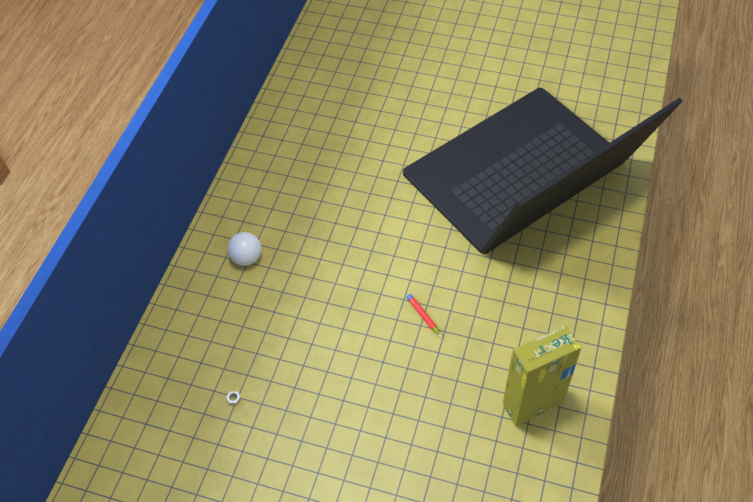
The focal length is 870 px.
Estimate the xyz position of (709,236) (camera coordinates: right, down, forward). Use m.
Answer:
(0.916, -0.040, 2.382)

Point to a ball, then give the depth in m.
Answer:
(244, 249), 1.449 m

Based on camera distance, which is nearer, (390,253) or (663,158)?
(390,253)

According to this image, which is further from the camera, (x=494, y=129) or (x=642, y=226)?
(x=494, y=129)

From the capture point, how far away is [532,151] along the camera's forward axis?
62.74 inches

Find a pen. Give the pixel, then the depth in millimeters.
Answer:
(423,314), 1411 millimeters

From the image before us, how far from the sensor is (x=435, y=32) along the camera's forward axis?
1806 mm

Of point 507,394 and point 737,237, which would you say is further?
point 737,237

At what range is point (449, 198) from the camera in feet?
5.058

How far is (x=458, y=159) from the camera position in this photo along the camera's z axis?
1591mm

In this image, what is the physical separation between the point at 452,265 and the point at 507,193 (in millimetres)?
178

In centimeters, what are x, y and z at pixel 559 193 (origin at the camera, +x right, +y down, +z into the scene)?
(29.9, -9.4, 141.3)

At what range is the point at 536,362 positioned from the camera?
1.163 meters

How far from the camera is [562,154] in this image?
158.6cm

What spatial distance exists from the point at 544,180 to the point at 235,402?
66.8 centimetres

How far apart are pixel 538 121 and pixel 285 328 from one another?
62.7cm

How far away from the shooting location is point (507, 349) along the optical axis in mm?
1379

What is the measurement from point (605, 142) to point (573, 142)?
58 mm

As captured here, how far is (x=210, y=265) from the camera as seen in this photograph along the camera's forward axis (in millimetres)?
1495
